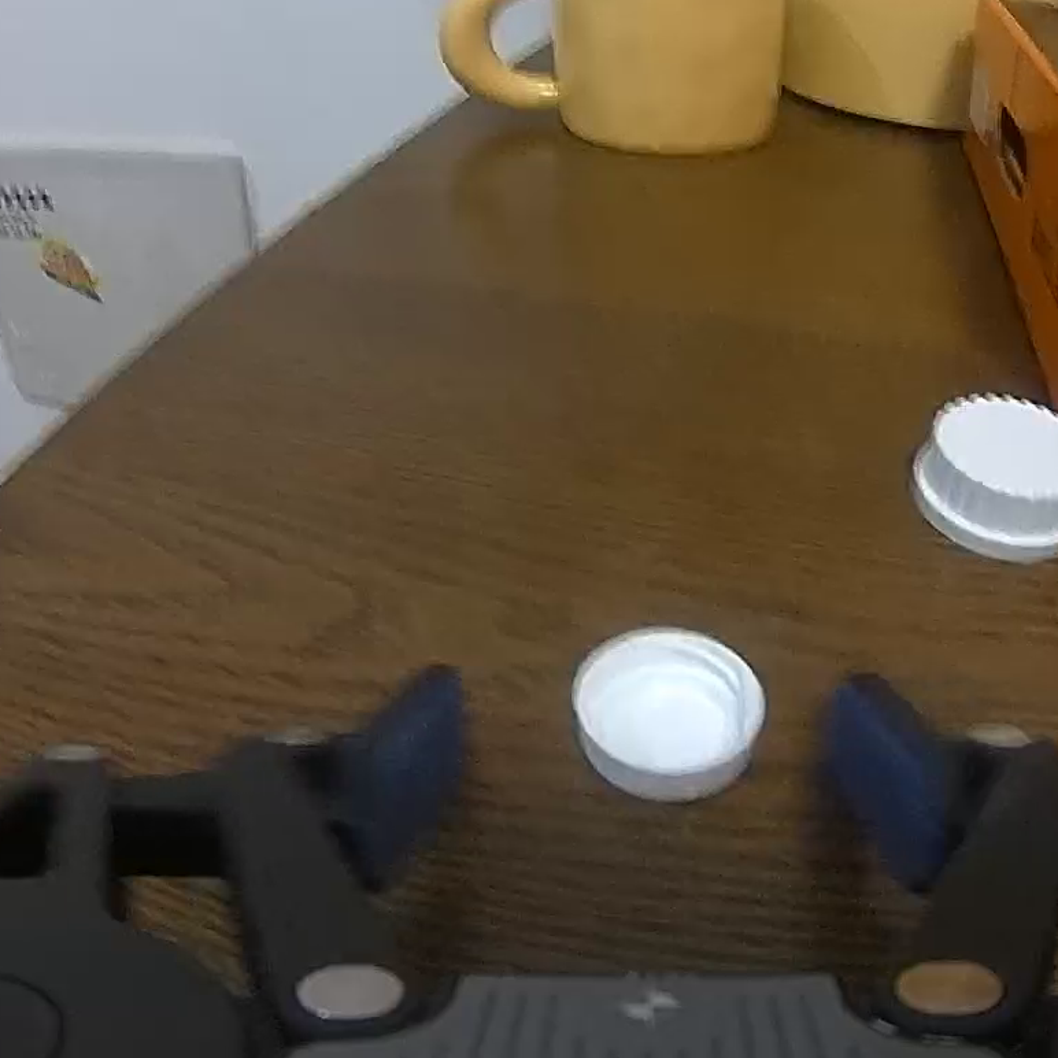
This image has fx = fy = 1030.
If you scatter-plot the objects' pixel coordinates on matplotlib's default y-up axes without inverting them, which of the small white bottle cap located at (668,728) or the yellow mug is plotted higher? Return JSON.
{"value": "the small white bottle cap"}
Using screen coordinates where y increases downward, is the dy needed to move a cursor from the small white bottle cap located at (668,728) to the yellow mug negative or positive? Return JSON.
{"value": "negative"}
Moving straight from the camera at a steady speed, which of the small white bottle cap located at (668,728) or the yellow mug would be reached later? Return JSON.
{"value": "the yellow mug"}
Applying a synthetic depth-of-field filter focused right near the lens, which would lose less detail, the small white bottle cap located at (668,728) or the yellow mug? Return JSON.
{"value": "the small white bottle cap"}
